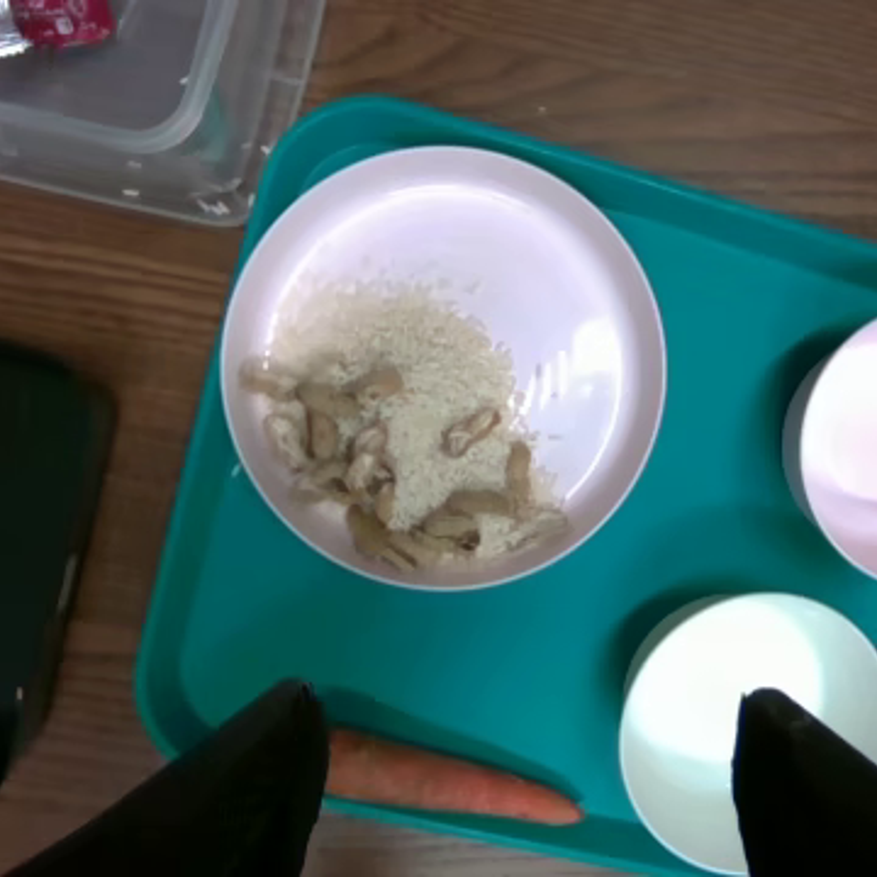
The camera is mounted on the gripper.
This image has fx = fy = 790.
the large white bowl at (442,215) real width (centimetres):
18.7
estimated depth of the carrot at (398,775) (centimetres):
33.2
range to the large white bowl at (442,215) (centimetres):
34.2
